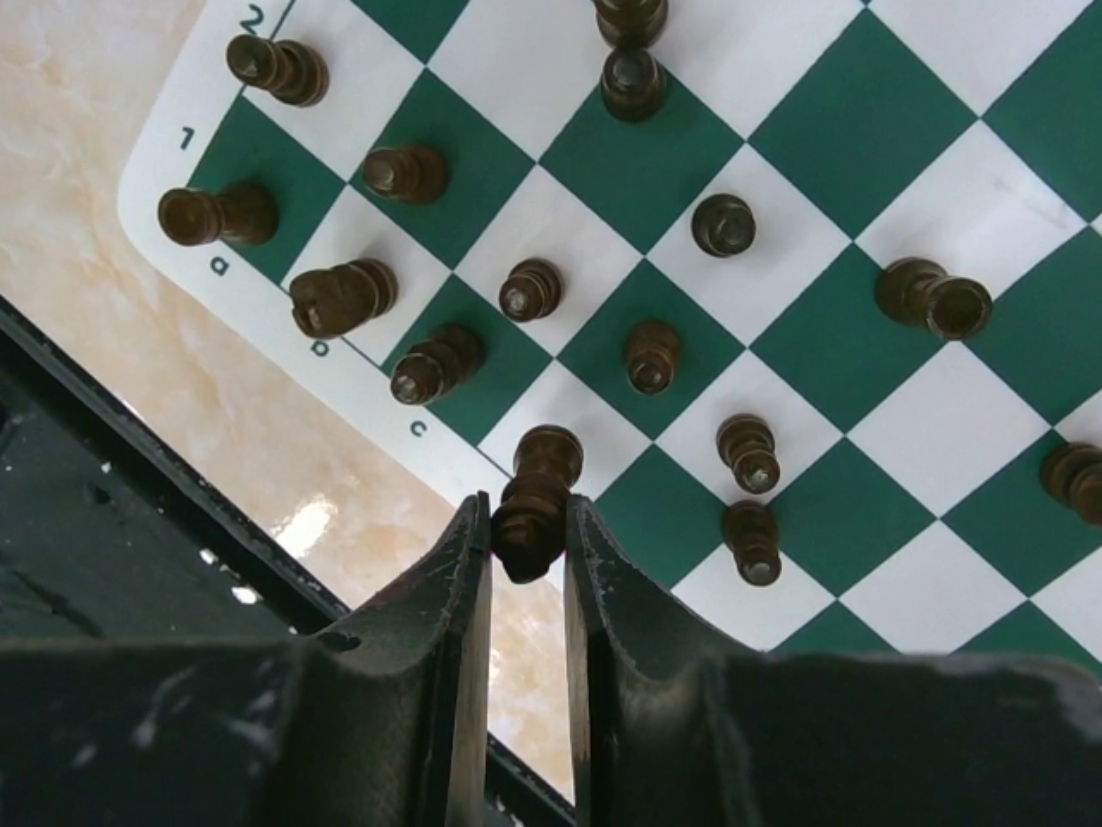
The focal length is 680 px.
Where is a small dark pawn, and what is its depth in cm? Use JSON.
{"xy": [445, 360], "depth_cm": 16.8}
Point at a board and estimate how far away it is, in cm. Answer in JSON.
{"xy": [882, 130], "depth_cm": 16.0}
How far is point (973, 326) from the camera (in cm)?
14.3
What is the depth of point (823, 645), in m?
0.21
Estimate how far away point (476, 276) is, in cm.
18.6
